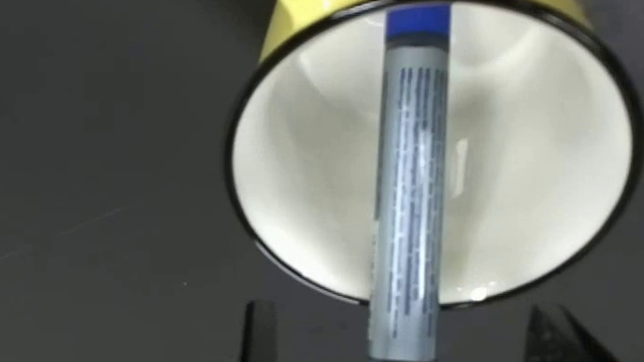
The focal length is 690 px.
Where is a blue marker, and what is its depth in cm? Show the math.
Position in the image: (409, 205)
Edges: (377, 194), (442, 197)
Size in pixels = sqrt((442 - 377)**2 + (197 - 194)**2) = 65 px
Physical size ~ 1.5 cm
Distance = focal length * physical size / size in pixels = 690 * 1.5 / 65 = 15.9 cm
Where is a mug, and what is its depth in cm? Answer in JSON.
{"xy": [305, 219], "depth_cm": 18.3}
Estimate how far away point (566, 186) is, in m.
0.161
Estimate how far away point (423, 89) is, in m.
0.150
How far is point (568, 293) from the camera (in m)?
0.312
